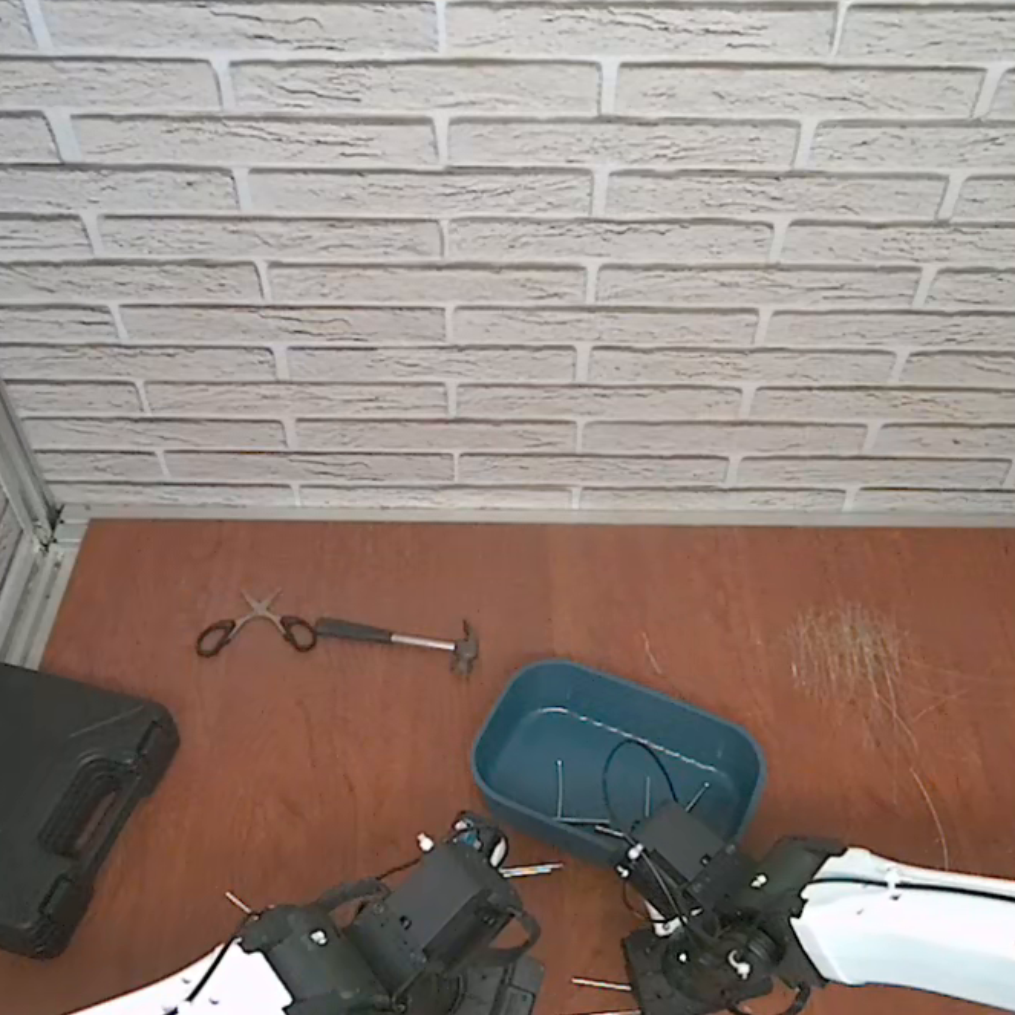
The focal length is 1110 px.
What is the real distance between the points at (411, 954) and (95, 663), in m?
0.621
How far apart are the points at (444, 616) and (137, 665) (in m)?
0.311
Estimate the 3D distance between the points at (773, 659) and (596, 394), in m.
0.327
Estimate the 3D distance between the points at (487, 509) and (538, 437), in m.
0.115
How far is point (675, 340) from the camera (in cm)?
109.8
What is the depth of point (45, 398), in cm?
115.1
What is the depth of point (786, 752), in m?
1.045
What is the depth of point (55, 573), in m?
1.198
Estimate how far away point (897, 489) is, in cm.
124.6
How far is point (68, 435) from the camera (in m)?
1.187
